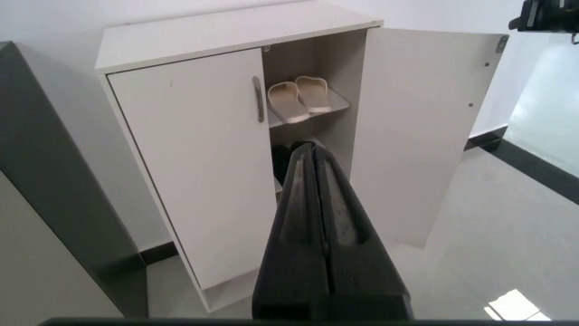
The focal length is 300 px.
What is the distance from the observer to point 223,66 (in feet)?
1.462

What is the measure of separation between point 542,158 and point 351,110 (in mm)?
1144

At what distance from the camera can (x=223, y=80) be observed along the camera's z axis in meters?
0.457

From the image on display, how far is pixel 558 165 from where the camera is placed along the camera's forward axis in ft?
3.937

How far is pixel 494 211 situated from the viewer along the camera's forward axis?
41.54 inches

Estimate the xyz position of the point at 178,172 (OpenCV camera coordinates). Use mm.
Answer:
(-191, 11, 513)

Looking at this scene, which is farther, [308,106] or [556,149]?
[556,149]

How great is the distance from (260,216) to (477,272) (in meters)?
0.709

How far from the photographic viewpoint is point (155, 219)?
839mm

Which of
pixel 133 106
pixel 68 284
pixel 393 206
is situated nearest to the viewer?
pixel 133 106

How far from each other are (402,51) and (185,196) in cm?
47.0

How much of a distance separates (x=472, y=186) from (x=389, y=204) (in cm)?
61.6

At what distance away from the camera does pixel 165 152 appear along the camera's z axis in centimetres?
48.5

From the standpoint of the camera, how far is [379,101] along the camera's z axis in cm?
58.6

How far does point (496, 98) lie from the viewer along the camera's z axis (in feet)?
4.274

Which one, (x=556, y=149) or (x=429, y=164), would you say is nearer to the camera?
(x=429, y=164)

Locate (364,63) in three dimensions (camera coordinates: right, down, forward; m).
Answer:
(0.140, -0.190, 0.547)
